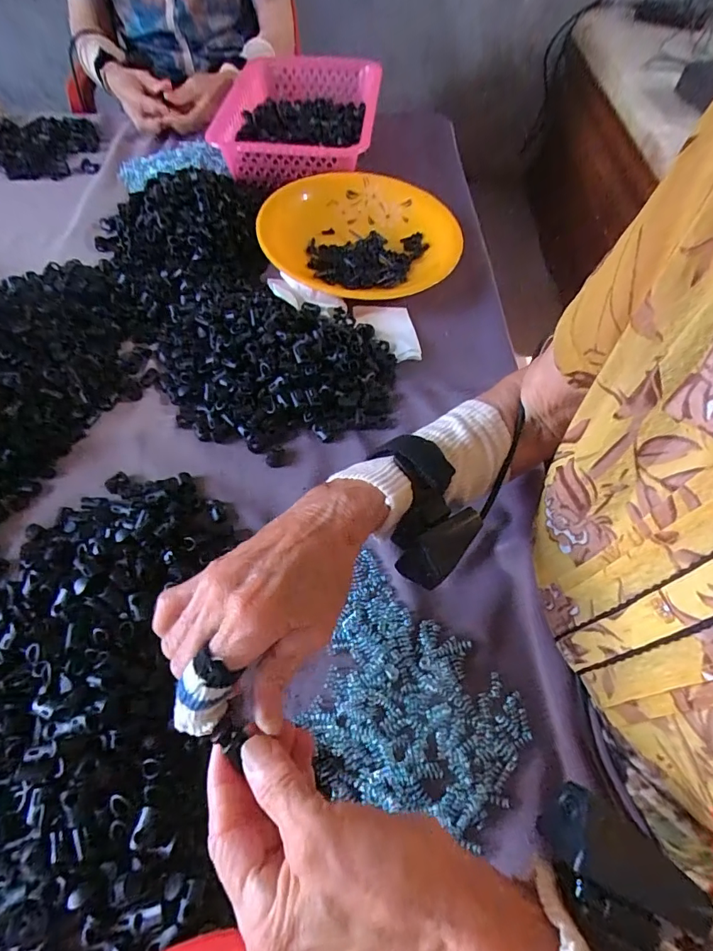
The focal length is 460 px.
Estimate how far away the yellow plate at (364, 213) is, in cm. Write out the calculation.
Edge pixels: (256, 238), (463, 238)
Physical span: about 25.5 cm
Apparent span = 463 - 256 = 207 px
Distance from the camera = focal length * physical span / apparent span = 460 * 25.5 / 207 = 56.7 cm
